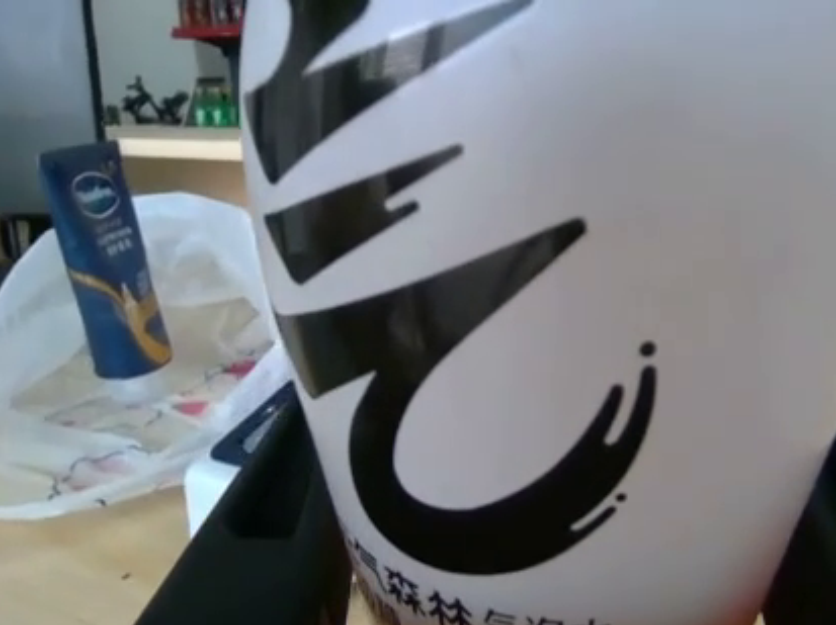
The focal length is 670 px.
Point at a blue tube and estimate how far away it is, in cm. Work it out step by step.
Position in the image: (81, 174)
Opposite edges: (75, 146), (137, 377)
Apparent size = √((137 - 75)² + (377 - 146)²) = 239 px
Real size ≈ 17.2 cm
Depth = focal length · real size / apparent size = 670 · 17.2 / 239 = 48.2 cm
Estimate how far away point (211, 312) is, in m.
0.621
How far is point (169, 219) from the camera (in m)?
0.567
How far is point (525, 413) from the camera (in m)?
0.062
